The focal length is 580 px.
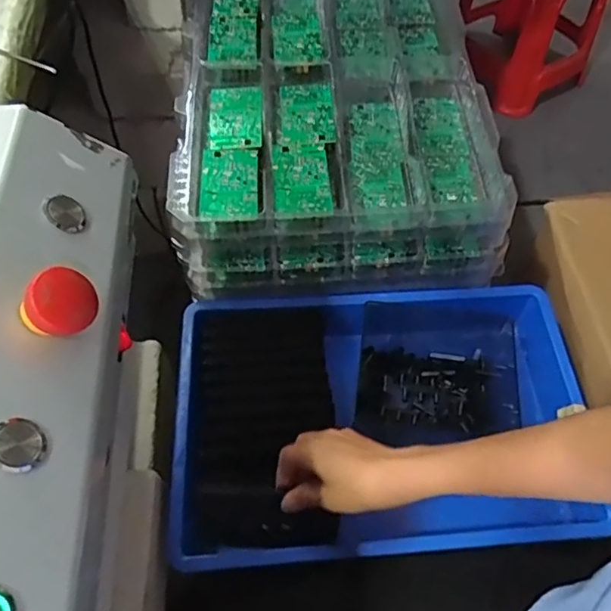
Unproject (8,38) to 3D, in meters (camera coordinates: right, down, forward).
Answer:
(-0.293, -0.264, 0.581)

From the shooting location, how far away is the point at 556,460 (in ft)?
1.35

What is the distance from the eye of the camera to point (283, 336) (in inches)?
26.55

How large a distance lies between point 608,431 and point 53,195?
38.6 centimetres

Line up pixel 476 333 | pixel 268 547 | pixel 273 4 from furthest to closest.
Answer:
pixel 273 4 > pixel 476 333 > pixel 268 547

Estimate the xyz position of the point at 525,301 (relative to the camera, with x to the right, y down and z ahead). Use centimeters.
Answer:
(26.8, -0.5, 68.9)

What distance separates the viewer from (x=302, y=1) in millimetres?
817

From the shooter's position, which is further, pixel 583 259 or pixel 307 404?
pixel 583 259

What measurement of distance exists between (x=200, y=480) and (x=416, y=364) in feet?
0.93

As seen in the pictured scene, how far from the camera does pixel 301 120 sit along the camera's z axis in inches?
25.96

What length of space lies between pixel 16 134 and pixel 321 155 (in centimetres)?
38.2

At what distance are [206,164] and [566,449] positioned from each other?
45.5cm

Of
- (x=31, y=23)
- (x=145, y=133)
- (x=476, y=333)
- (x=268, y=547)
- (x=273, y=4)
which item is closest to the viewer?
(x=268, y=547)

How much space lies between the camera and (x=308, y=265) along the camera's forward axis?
0.66 m

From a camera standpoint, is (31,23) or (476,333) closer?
(31,23)

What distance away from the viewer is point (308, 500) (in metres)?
0.52

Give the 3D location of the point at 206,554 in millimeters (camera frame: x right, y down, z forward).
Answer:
(-91, 230, 542)

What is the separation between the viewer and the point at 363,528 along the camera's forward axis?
555 mm

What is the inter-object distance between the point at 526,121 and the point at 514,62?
16.8 centimetres

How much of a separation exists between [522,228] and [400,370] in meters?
0.77

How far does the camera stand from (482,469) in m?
0.43

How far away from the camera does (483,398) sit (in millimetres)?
663
